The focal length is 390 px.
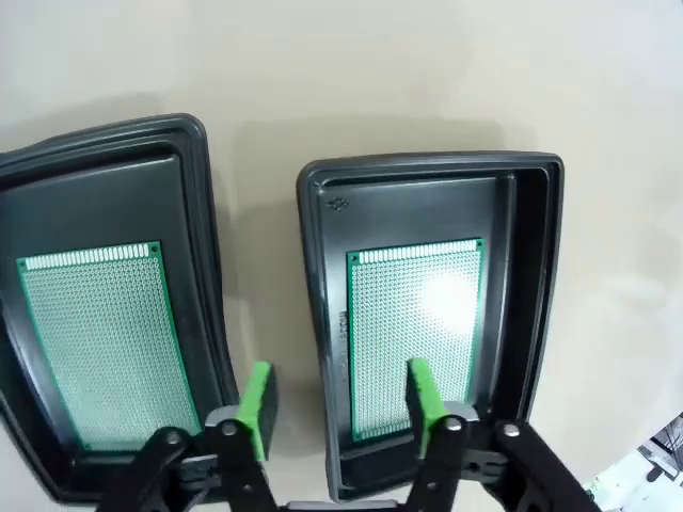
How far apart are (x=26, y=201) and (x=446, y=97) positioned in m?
0.210

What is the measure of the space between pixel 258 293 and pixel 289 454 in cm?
11.0

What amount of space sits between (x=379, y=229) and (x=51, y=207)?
6.17 inches

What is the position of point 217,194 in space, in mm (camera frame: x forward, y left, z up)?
(162, 55, 29)

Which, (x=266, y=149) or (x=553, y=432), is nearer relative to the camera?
(x=266, y=149)

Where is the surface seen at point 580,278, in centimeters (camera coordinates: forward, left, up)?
(24.3, -17.4, -1.3)

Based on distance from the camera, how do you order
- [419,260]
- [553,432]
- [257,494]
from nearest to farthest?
[257,494] < [419,260] < [553,432]

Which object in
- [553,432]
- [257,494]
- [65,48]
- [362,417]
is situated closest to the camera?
[257,494]

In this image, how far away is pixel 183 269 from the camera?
6.46 inches

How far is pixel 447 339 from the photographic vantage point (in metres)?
0.217

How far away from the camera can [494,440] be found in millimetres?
96

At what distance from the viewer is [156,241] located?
15.7 cm

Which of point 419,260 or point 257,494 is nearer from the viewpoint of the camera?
point 257,494

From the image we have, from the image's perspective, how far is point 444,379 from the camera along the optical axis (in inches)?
8.87

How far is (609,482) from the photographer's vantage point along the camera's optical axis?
21.66 inches

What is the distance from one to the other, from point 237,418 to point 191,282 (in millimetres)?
79

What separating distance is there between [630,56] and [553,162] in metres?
0.166

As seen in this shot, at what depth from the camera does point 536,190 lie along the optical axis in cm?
18.1

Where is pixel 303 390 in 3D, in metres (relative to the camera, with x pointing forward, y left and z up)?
(0.203, 0.021, -0.072)

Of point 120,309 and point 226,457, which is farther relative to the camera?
point 120,309

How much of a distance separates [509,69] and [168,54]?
175mm

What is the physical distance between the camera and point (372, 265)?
0.190m

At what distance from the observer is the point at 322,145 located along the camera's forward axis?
169 millimetres
